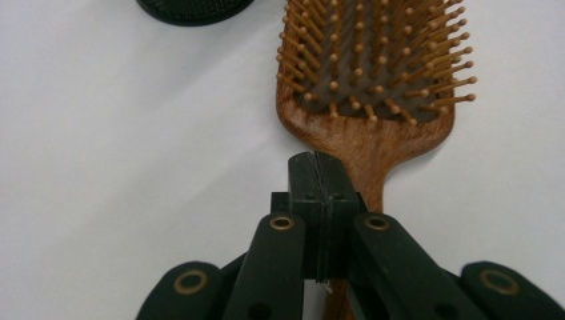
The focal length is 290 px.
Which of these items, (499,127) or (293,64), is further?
(499,127)

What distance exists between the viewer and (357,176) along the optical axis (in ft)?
0.338

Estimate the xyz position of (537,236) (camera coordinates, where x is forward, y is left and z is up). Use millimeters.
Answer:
(125, -110, -33)

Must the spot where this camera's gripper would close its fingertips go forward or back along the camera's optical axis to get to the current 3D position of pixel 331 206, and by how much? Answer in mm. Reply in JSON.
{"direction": "back", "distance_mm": 40}

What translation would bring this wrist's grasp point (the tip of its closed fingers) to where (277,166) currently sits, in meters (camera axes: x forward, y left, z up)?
(0.025, 0.012, 0.005)

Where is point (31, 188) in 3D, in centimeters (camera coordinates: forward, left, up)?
(13.6, 12.0, -1.4)

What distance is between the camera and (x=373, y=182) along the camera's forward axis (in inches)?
4.02

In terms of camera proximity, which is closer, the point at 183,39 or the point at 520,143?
the point at 520,143

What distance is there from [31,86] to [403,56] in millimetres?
189

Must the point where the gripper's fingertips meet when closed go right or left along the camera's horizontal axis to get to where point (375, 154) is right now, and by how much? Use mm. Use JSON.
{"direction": "right", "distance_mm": 30}

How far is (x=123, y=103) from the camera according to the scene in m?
0.152

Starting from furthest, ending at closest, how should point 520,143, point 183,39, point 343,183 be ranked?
1. point 183,39
2. point 520,143
3. point 343,183

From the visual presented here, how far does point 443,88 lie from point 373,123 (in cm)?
3.3

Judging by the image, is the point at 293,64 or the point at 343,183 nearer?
the point at 343,183

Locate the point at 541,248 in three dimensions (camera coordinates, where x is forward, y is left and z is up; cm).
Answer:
(12.3, -11.1, -3.8)

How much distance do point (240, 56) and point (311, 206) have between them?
0.377ft

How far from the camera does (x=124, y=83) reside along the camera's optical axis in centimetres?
15.7

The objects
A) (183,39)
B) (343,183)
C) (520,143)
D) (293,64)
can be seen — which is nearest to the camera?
(343,183)

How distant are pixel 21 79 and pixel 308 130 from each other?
16.2 cm

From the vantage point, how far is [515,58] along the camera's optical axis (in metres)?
0.158

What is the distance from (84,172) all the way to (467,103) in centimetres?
19.4

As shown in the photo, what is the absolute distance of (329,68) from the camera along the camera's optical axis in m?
0.117

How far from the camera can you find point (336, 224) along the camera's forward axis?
0.075 meters

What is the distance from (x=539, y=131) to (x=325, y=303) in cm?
13.7

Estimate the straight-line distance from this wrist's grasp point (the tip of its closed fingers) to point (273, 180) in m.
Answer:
0.026

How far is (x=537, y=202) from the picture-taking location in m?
0.130

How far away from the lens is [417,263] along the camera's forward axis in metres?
0.058
